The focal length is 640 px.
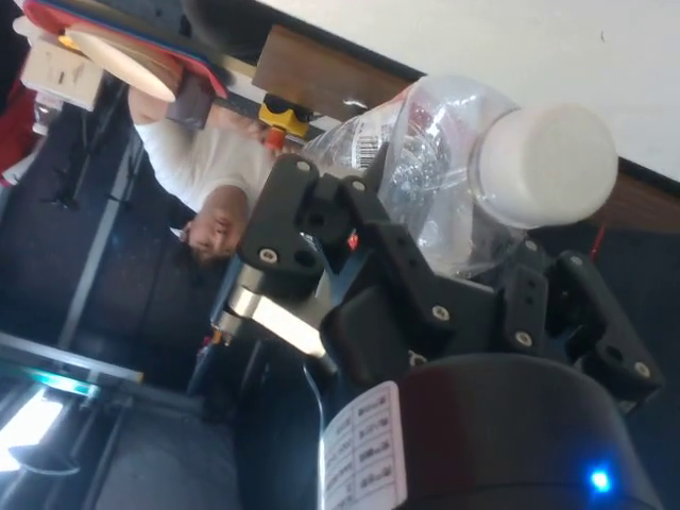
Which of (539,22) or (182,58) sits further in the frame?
(182,58)

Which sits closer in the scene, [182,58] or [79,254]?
[182,58]

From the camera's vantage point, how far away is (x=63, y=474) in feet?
10.823

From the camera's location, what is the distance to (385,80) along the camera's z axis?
34.04 inches

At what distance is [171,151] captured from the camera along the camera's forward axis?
1799 millimetres

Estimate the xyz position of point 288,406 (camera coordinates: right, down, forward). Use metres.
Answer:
(-0.309, 0.803, 3.713)

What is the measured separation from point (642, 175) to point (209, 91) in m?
0.807

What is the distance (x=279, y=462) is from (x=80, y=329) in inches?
67.09

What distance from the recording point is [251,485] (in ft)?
12.324

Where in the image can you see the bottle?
[446, 170]

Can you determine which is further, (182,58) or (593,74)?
(182,58)

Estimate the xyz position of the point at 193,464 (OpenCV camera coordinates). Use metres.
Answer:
(-0.898, 1.201, 3.936)

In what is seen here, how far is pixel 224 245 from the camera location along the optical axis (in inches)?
70.30

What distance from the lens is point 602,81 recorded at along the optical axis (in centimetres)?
53.5

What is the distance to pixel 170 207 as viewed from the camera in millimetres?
2126

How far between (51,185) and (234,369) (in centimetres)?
167.9

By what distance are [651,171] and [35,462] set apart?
332.1 centimetres

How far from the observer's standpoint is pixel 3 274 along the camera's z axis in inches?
162.35
